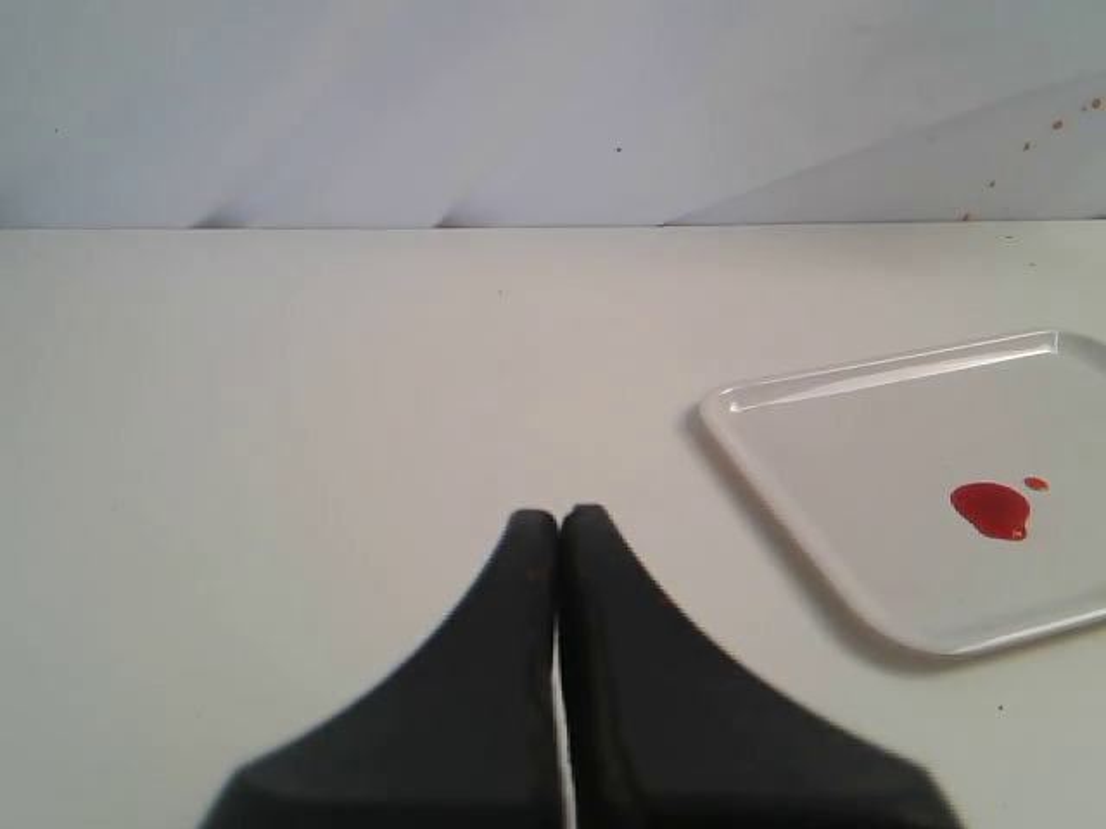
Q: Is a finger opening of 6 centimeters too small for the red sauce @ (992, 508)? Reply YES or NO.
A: NO
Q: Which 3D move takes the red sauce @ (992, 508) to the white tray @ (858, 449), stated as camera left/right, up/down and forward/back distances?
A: left by 4.6 centimeters / up by 2.3 centimeters / forward by 3.8 centimeters
